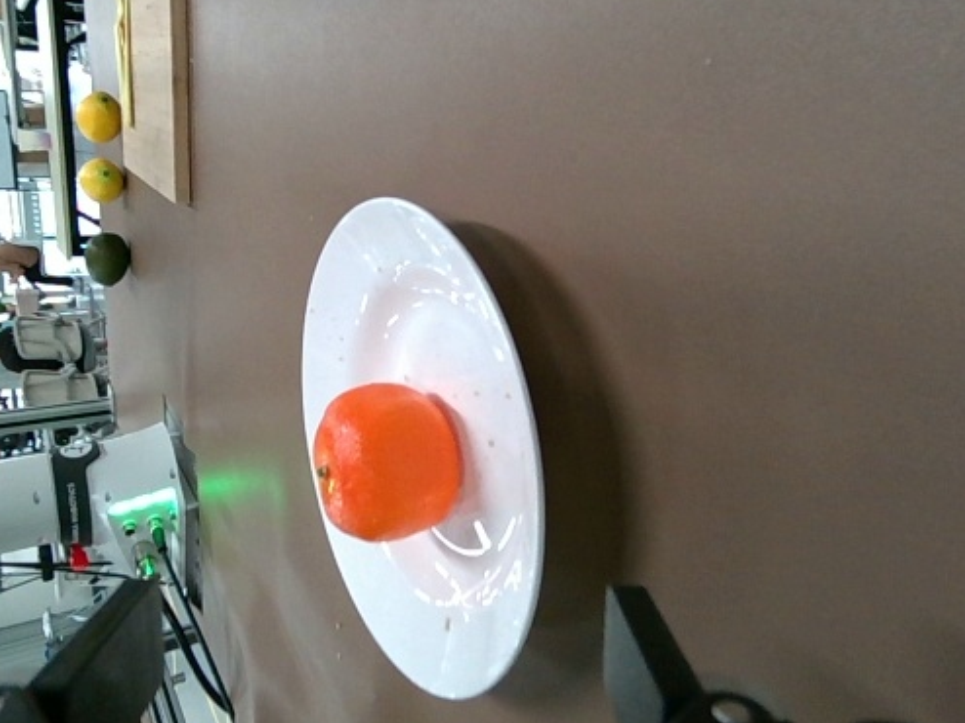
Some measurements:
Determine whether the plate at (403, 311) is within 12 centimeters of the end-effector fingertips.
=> No
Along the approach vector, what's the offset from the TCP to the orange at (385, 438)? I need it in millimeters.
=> 169 millimeters
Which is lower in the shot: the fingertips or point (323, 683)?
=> Point (323, 683)
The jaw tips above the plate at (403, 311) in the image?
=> No
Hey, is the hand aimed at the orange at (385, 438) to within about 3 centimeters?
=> Yes
